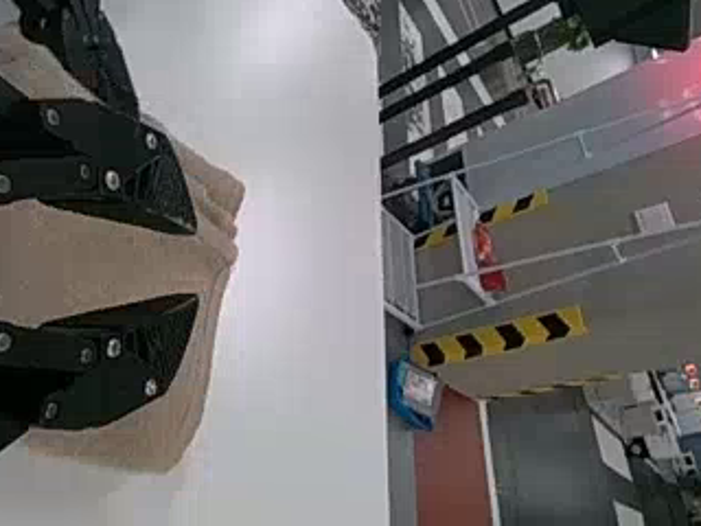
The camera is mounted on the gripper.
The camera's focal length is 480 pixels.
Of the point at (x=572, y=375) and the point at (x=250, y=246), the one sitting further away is the point at (x=572, y=375).
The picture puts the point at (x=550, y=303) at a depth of 6.5 ft.
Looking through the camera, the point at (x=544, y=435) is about 12.6 ft away.
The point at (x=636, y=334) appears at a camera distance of 6.5 ft.
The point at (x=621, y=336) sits 6.5 ft from the camera.
